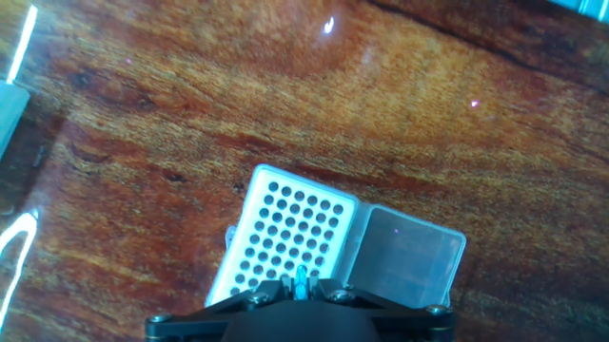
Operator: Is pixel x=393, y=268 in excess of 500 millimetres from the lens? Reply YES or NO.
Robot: NO
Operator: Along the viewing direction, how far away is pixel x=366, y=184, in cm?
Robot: Somewhere near 38.8 centimetres.
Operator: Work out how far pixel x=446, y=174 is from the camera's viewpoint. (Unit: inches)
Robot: Estimated at 15.4 inches.
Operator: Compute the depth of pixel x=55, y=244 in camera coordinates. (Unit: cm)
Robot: Somewhere near 37.2 centimetres.
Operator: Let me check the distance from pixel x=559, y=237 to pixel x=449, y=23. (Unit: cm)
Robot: Approximately 22.2 centimetres.
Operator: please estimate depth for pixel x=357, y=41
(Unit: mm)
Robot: 389 millimetres, roughly.
